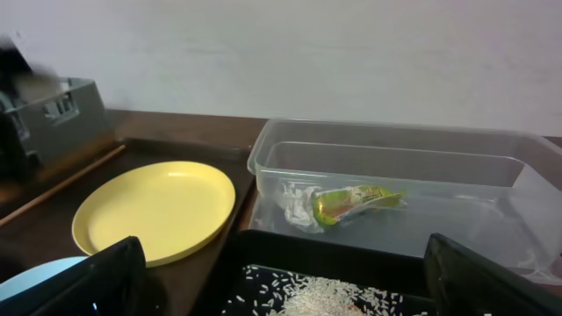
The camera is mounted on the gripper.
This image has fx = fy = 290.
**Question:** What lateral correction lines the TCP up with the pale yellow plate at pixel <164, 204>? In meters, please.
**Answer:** Left by 0.148 m.

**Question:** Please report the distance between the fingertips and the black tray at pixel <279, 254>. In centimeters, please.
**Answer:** About 19.2 cm.

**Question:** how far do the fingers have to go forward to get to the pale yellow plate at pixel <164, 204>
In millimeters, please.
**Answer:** About 235 mm.

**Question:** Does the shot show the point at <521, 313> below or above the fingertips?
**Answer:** Below.

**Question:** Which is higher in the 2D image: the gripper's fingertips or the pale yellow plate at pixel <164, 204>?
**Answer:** The pale yellow plate at pixel <164, 204>.

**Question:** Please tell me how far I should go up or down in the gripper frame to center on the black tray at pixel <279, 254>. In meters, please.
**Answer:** Down by 0.130 m.

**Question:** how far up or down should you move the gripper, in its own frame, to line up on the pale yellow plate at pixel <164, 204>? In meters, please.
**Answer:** Down by 0.137 m.

